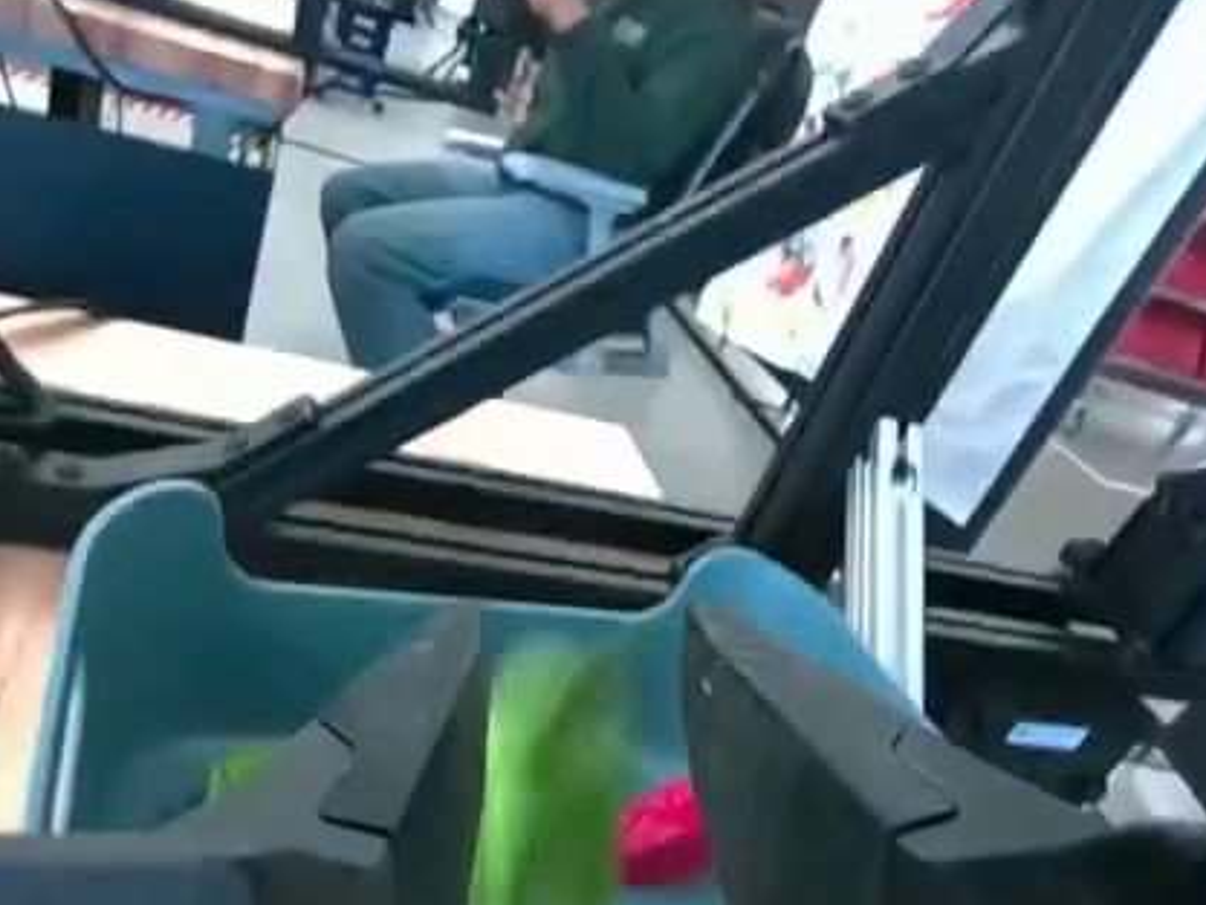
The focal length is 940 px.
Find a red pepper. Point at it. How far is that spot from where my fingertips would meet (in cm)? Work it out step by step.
Where the fingertips would meet: at (596, 653), depth ≈ 11.0 cm
Red pepper: at (660, 816), depth ≈ 26.5 cm
Ahead = object depth − fingertip depth = 26.5 − 11.0 = 15.5 cm
Right of the fingertips ≈ 3.3 cm
Down from the fingertips ≈ 7.4 cm
Distance = √(ahead² + right² + down²) = √(15.5² + 3.3² + 7.4²) = 17.5 cm
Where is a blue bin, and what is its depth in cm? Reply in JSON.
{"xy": [209, 654], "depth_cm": 24.4}
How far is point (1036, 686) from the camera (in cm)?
43.3
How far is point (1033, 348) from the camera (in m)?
2.262
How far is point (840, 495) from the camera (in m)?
0.351
